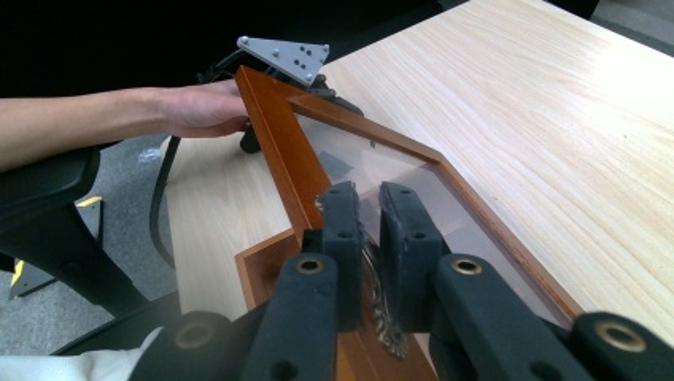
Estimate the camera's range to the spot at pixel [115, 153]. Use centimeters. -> The photo places the spot at pixel [115, 153] at a depth of 163.3 centimeters.
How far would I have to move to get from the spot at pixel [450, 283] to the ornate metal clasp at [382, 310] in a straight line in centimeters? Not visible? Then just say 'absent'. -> The segment joining the spot at pixel [450, 283] and the ornate metal clasp at [382, 310] has a length of 3.6 centimeters.
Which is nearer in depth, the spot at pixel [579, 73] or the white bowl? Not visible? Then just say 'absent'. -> absent
